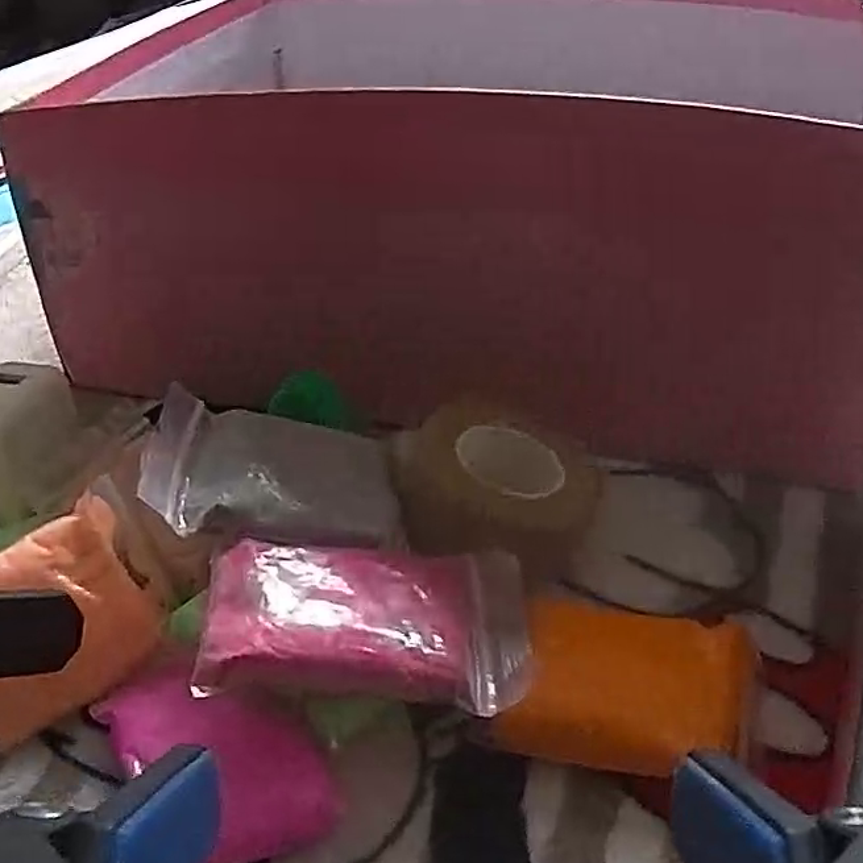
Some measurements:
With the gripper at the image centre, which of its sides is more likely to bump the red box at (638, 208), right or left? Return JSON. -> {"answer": "right"}
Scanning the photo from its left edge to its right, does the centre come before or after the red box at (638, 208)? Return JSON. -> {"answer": "before"}
